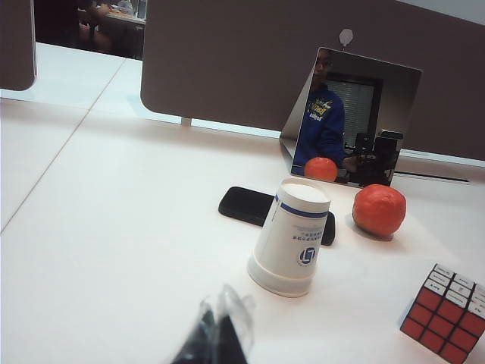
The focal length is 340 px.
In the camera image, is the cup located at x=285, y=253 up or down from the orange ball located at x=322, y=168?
down
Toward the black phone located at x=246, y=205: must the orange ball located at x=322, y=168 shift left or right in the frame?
left
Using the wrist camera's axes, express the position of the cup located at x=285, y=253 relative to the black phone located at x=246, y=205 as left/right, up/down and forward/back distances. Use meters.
right: 0.039 meters, down: 0.038 meters, back: 0.147 meters
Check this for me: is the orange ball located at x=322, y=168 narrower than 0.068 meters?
yes
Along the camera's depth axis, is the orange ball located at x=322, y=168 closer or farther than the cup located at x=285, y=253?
farther
